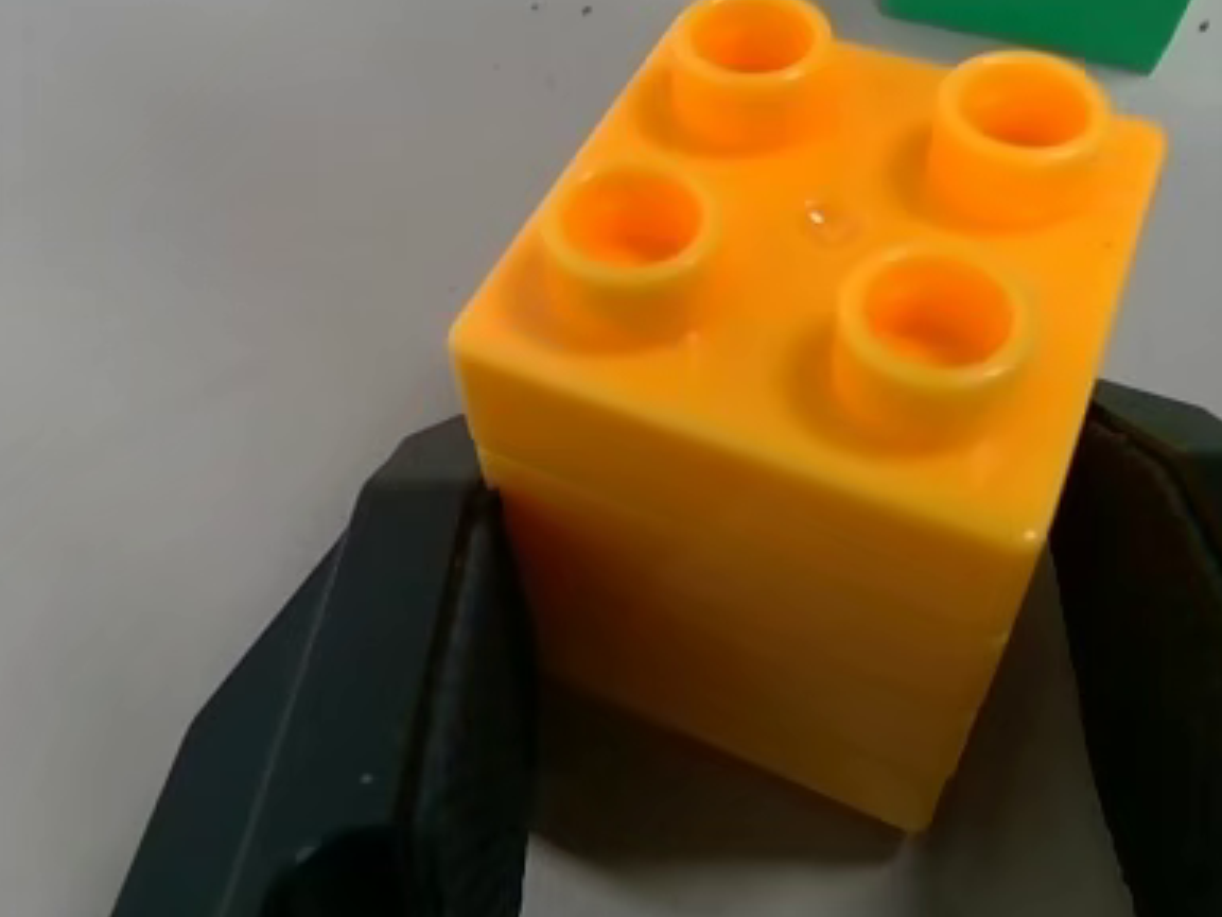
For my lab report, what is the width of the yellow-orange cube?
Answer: I'd put it at 3.4 centimeters.
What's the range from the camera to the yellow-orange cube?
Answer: It's about 6.9 centimeters away.
